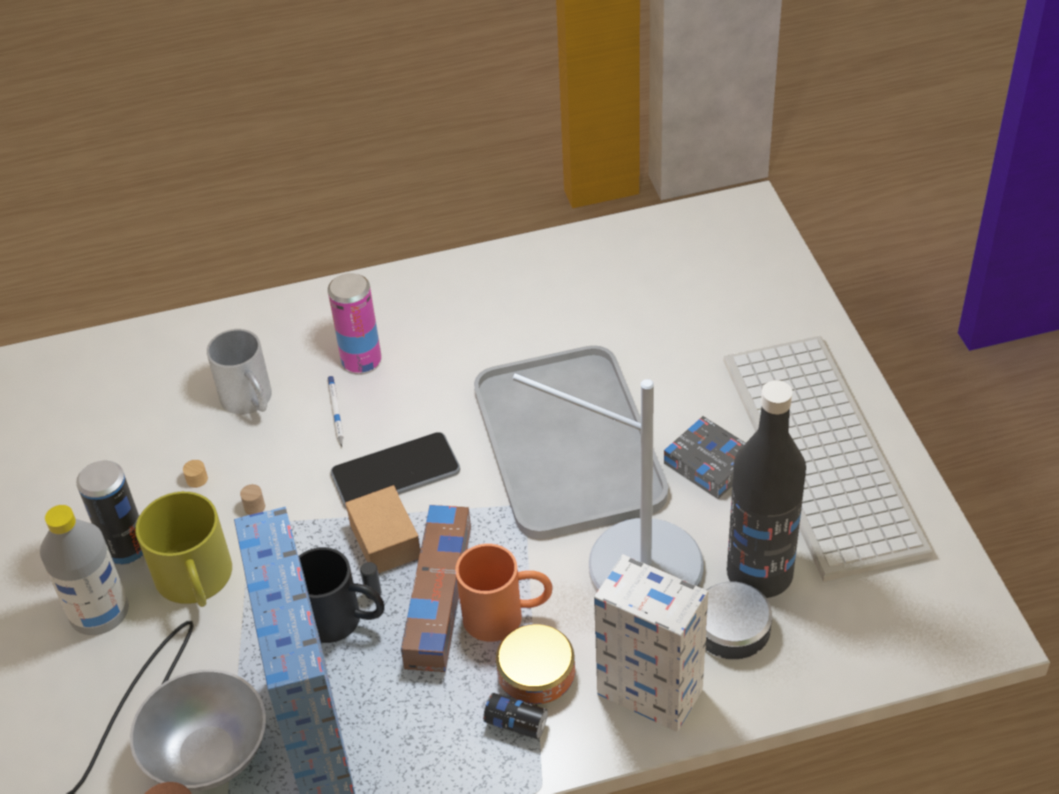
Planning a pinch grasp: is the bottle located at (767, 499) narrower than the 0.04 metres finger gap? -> No.
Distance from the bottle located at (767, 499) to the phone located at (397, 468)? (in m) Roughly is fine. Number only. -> 0.5
